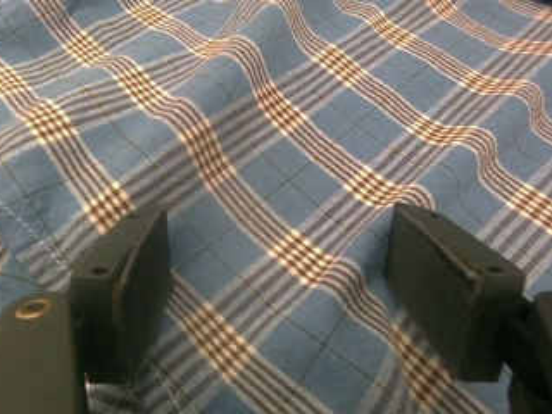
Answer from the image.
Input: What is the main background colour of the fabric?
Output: Blue
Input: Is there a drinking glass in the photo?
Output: No, there isn't.
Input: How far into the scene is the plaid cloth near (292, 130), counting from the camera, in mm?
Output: 150mm
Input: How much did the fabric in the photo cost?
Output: The photo can't show what the fabric cost.
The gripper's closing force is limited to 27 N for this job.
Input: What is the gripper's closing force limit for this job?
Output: 27 N
